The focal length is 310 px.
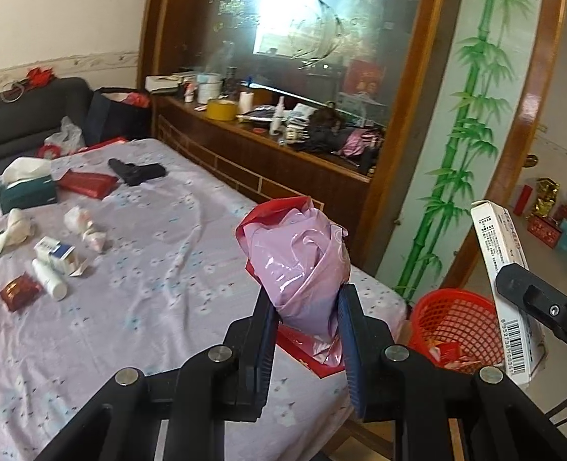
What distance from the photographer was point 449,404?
0.200 feet

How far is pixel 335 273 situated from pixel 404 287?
87.1cm

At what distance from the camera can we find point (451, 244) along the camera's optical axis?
74.6cm

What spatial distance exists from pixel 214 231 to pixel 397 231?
532mm

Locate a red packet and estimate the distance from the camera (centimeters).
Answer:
(88, 182), 62.7 centimeters

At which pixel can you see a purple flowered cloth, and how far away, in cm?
[149,280], 44.9 cm

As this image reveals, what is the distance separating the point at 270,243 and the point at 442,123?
724 millimetres

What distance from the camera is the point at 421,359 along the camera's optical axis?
0.07 meters

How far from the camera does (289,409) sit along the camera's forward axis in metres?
0.31

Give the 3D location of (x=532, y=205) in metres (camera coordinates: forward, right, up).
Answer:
(2.944, 3.093, 0.267)

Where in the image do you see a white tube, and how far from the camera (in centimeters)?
(49, 278), 35.6 centimeters

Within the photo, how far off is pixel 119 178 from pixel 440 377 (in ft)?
2.59

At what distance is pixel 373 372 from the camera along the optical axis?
0.240 feet

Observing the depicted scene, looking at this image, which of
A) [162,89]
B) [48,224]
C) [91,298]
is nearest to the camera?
[91,298]

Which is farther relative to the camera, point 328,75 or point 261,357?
point 328,75

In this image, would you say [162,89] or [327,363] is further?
[162,89]

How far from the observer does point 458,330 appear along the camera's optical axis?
1.630 ft

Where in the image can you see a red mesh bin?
(455, 324)

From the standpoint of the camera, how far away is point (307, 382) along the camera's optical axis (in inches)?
13.65

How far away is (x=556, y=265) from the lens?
221.3 centimetres

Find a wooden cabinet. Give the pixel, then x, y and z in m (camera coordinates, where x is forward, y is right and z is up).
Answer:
[290, 175], at (0.835, 0.019, 0.149)

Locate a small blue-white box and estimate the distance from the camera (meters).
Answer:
(55, 253), 0.398 meters

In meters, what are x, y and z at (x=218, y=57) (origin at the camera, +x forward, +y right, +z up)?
(1.151, -0.287, 0.724)
